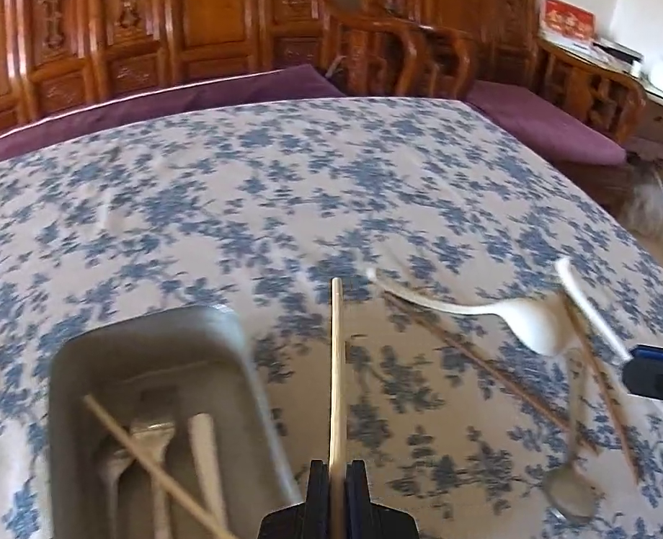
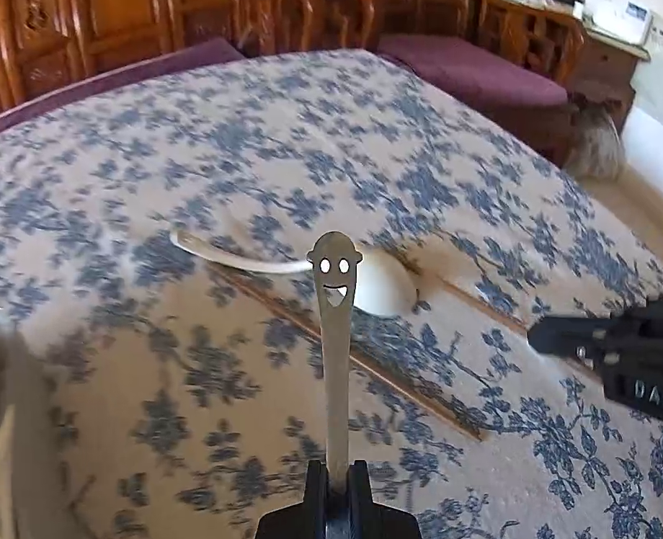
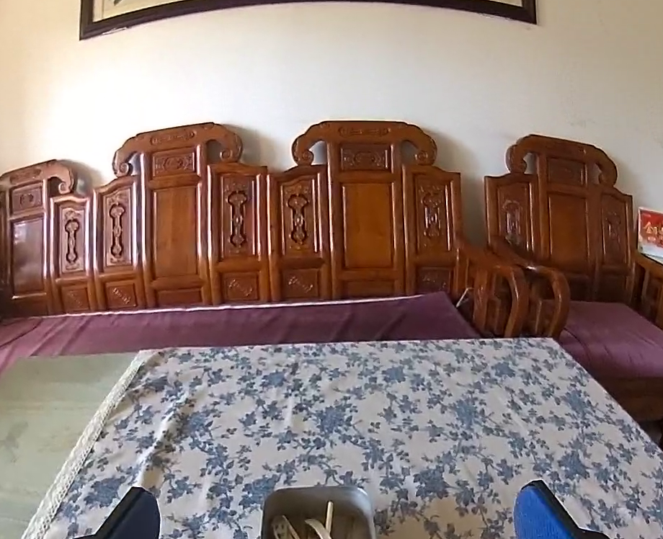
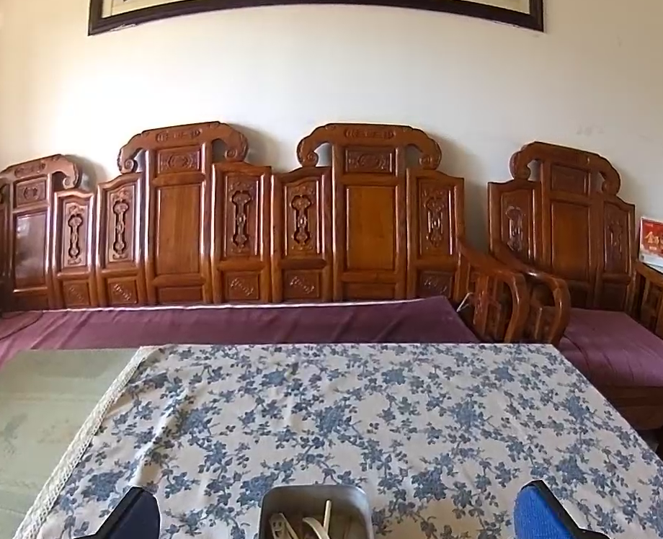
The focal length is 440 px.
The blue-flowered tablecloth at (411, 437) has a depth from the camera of 64 centimeters.
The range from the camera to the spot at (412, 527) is 46 centimeters.
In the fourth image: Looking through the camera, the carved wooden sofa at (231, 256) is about 160 centimeters away.
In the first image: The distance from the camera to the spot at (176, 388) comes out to 27 centimeters.
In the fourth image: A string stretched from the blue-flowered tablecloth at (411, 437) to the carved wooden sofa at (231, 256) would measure 112 centimeters.
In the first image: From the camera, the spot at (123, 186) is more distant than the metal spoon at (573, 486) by 24 centimeters.
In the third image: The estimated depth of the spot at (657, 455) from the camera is 54 centimeters.
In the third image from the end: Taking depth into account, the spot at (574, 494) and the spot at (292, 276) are 22 centimeters apart.
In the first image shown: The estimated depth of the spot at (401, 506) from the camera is 23 centimeters.
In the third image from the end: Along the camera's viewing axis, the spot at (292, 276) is 30 centimeters out.
